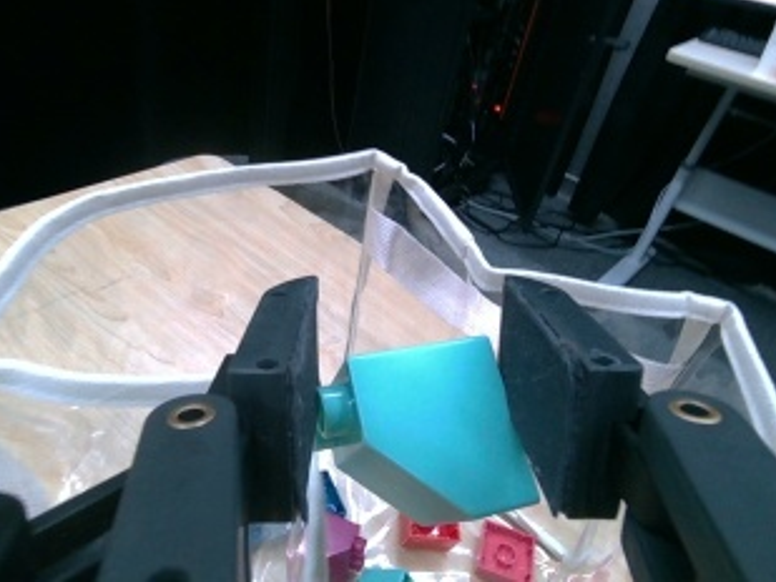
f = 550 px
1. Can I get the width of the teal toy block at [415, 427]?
about 3.4 cm
